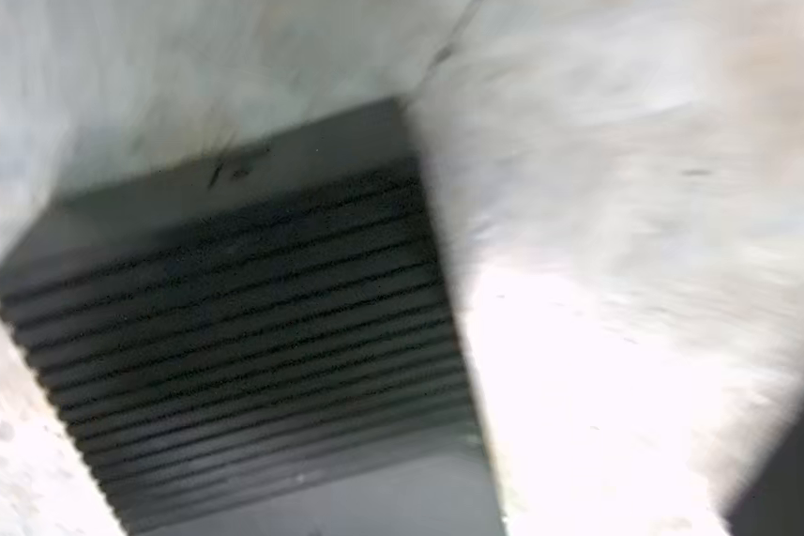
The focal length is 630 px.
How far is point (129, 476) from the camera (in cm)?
10.5
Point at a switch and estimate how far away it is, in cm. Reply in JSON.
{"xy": [270, 347], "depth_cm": 9.7}
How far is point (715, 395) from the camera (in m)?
0.138
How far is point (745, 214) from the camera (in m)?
0.122
